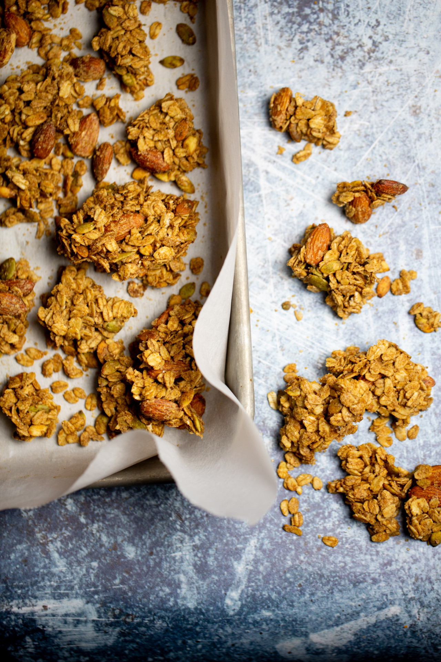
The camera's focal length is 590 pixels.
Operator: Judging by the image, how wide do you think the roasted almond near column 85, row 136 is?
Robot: 0.014 meters
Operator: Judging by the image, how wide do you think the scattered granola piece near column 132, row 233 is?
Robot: 0.059 meters
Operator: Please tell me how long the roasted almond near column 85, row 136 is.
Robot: 0.024 meters
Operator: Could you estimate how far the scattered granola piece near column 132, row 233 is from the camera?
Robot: 0.281 meters
